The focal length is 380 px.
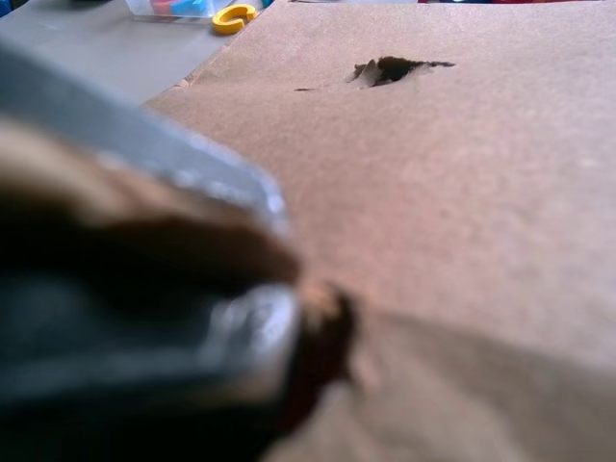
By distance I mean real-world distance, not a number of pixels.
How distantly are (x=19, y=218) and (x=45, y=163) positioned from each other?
1.3 centimetres

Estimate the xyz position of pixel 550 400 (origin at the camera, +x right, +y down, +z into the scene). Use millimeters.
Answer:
(48, 33, 73)

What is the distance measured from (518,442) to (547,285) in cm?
3.1

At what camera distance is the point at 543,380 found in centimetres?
7.5

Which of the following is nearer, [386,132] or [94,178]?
[94,178]

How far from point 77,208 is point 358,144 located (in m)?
0.067

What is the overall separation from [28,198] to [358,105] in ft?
0.286

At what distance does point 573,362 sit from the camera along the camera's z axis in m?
0.077

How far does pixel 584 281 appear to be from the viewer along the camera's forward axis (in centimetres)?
6.3

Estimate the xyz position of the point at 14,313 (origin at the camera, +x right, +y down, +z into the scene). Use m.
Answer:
(-0.039, 0.011, 0.050)

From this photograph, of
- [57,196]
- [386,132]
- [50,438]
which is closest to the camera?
[50,438]

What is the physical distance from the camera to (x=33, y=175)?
74mm

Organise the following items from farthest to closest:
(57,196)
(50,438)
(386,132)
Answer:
1. (386,132)
2. (57,196)
3. (50,438)

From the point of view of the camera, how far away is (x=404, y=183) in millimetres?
85

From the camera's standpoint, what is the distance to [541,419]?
72mm

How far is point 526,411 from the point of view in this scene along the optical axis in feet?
0.237

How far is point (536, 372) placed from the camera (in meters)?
0.076

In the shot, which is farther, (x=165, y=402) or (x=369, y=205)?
(x=369, y=205)

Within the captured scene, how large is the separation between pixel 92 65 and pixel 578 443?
0.385 meters

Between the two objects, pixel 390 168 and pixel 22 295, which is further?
pixel 390 168

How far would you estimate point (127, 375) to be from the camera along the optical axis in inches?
2.08

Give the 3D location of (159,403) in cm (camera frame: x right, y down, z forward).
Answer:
(-2.1, 2.5, 5.4)

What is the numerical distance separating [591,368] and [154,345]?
8.4cm
